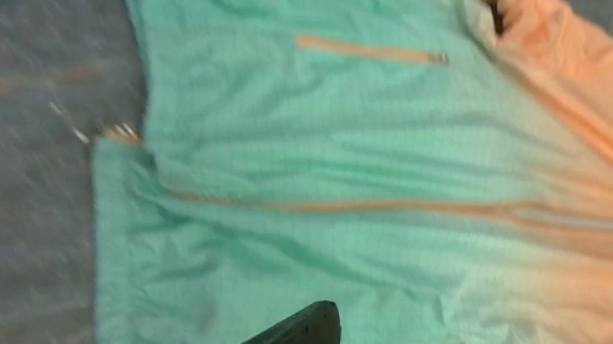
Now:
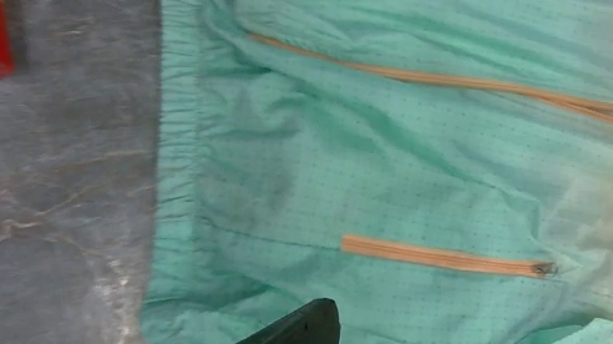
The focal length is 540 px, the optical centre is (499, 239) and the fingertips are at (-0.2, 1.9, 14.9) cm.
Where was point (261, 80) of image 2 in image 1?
[183, 228]
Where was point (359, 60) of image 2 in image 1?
[266, 200]
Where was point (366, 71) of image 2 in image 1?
[273, 208]
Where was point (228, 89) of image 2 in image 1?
[155, 240]
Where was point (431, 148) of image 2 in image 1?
[337, 262]
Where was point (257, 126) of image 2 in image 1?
[183, 266]
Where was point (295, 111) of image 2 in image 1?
[215, 249]
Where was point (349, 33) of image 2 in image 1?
[255, 180]
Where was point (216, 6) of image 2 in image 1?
[140, 177]
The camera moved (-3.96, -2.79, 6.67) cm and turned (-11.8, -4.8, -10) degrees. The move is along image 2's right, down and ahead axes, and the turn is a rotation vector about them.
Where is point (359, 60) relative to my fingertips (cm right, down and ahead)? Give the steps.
Match in image 1: (266, 200)
Lens distortion: small
Without the rotation = (266, 200) rotated by (11.8, 4.8, 10) degrees = (329, 51)
Parallax in x = 329 - 359 = -30 px
Pixels from centre = 329 - 499 = -170 px
Depth = (focal length * move right - pixels from centre * move ahead) / parallax = (540 * (-3.96) - (-170) * 6.67) / (-30) = (-2138.4 - (-1133.9)) / (-30) = -1004.5 / (-30) = 33.5 cm
Right of the camera = (x - centre x) * depth / focal length = (359 - 499) * 33.5 / 540 = -8.7 cm
Down from the camera = (y - centre y) * depth / focal length = (60 - 239) * 33.5 / 540 = -11.1 cm
Offset = (right, down, depth) - fingertips = (-8.7, -11.1, 33.5) - (-0.2, 1.9, 14.9) = (-8.5, -13.0, 18.6) cm
Between the fingers? no
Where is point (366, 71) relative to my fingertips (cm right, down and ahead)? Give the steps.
Match in image 1: (273, 208)
Lens distortion: small
Without the rotation = (273, 208) rotated by (11.8, 4.8, 10) degrees = (335, 61)
Parallax in x = 335 - 366 = -31 px
Pixels from centre = 335 - 499 = -164 px
Depth = (focal length * move right - pixels from centre * move ahead) / parallax = (540 * (-3.96) - (-164) * 6.67) / (-31) = (-2138.4 - (-1093.88)) / (-31) = -1044.52 / (-31) = 33.7 cm
Right of the camera = (x - centre x) * depth / focal length = (366 - 499) * 33.7 / 540 = -8.3 cm
Down from the camera = (y - centre y) * depth / focal length = (71 - 239) * 33.7 / 540 = -10.5 cm
Offset = (right, down, depth) - fingertips = (-8.3, -10.5, 33.7) - (-0.2, 1.9, 14.9) = (-8.1, -12.4, 18.8) cm
Between the fingers? no
